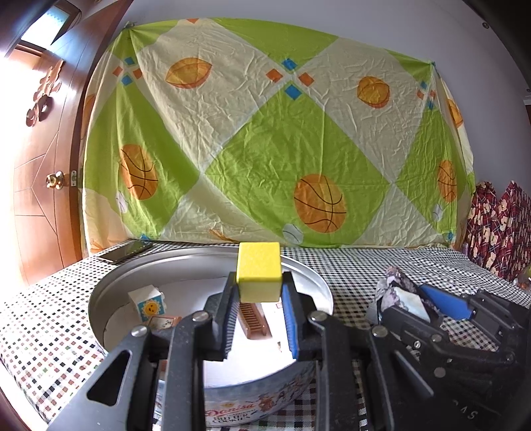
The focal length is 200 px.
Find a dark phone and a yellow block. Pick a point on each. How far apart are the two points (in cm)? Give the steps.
Dark phone: pixel (116, 256), depth ≈ 39.0 cm
Yellow block: pixel (259, 273), depth ≈ 10.8 cm
Offset across the image ≈ 34.0 cm
Depth offset = 39.0 − 10.8 = 28.2 cm
Straight-line distance = √(offset across the image² + depth offset²) = √(34.0² + 28.2²) = 44.2 cm
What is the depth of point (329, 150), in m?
0.492
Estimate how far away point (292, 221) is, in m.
0.542
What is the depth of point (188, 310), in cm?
24.2
